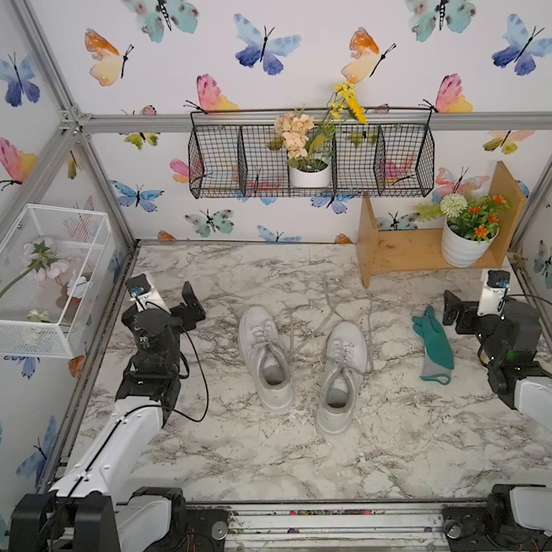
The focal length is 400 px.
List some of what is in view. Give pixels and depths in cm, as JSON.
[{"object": "white wire mesh basket", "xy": [60, 259], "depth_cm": 76.6}, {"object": "wooden shelf stand", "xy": [381, 251], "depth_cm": 113.0}, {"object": "white pot orange flowers", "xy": [470, 225], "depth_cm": 99.9}]
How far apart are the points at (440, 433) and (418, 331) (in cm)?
25.0
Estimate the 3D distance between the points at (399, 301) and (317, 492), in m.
0.52
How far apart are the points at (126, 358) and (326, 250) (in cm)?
62.3
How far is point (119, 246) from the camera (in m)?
1.23
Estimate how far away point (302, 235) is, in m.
1.24
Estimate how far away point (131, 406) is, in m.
0.57
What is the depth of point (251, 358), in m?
0.92
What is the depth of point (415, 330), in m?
1.03
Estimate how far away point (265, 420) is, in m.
0.89
